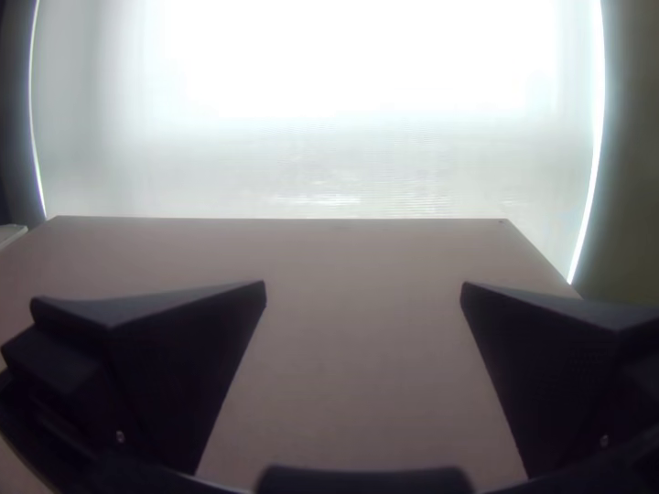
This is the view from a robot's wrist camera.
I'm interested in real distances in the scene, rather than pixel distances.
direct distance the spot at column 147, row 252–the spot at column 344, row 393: 421 mm
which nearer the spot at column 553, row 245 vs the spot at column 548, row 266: the spot at column 548, row 266
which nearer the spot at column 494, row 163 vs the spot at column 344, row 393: the spot at column 344, row 393
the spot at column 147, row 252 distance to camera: 481 mm
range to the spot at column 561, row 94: 508 mm
